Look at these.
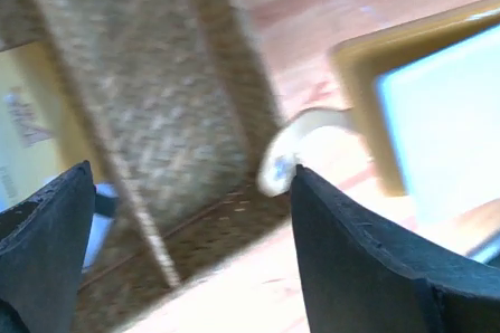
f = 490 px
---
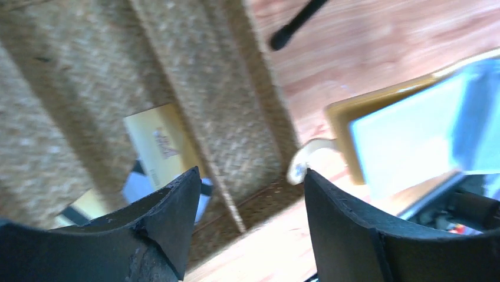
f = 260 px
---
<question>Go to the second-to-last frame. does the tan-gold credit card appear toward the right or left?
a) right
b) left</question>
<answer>b</answer>
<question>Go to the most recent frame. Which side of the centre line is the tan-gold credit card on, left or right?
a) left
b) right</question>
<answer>a</answer>
